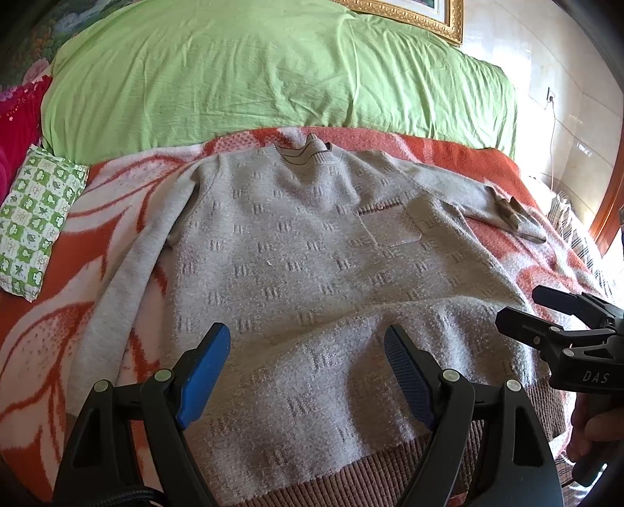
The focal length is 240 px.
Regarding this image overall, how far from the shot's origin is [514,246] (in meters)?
0.320

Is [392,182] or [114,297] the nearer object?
[114,297]

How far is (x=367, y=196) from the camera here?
0.398 metres

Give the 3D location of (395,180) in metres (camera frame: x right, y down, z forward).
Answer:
(0.161, -0.148, 0.413)

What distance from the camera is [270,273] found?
0.298 meters

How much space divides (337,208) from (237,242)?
167 millimetres

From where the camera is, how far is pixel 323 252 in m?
0.323

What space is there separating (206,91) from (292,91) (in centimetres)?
17.6

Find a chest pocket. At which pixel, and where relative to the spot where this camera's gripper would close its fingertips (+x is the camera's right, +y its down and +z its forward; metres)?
(389, 226), offset (0.128, -0.088, 0.234)

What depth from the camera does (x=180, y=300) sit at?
10.34 inches

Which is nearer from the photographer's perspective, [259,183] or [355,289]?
[355,289]

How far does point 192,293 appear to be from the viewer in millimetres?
271

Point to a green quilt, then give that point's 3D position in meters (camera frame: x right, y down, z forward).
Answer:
(253, 70), at (-0.106, -0.362, 0.348)

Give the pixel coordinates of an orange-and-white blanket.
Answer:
[58,331]

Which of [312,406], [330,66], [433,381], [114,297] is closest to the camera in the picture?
[433,381]

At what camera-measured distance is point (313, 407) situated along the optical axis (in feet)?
0.589

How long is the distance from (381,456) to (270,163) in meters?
0.469

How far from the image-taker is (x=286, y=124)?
45.2 centimetres

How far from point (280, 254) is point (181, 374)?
249mm

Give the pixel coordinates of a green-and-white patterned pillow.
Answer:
(34,218)

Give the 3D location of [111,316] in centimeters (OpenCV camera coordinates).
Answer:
(-24.8, 7.2, 22.1)
